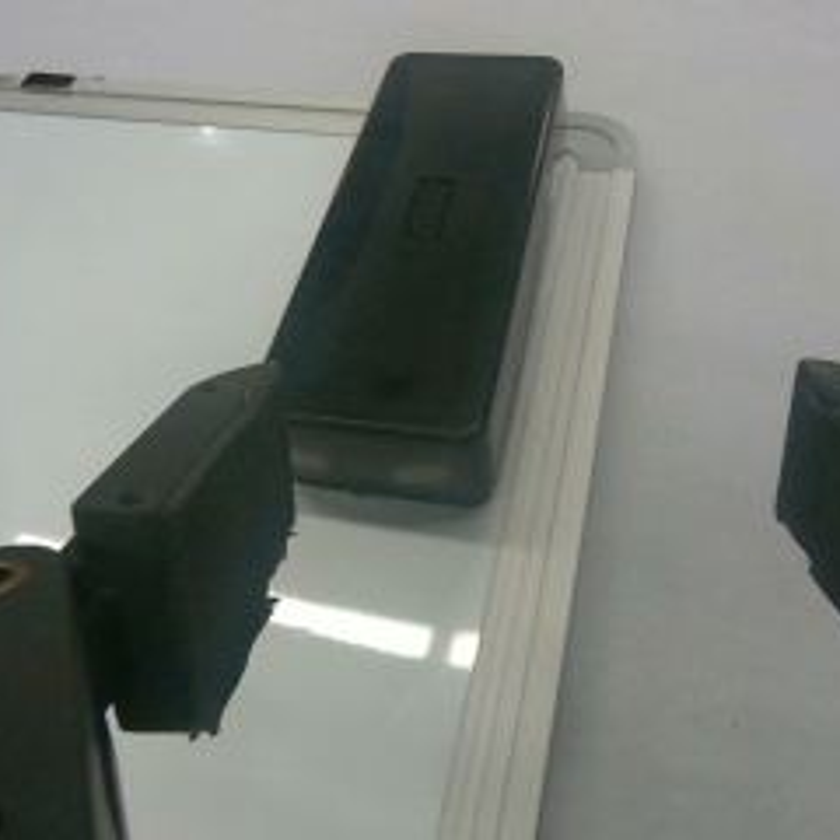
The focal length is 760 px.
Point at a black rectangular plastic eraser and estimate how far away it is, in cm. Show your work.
Pixel: (425, 264)
Opposite edges: (311, 248), (518, 287)
Size in pixels = √((518 − 311)² + (287 − 248)²) = 211 px
Actual size ≈ 5.0 cm
Distance from the camera = focal length × actual size / size in pixels = 760 × 5.0 / 211 = 18.0 cm
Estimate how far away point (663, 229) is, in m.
0.227
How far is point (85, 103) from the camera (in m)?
0.260
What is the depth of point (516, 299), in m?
0.166
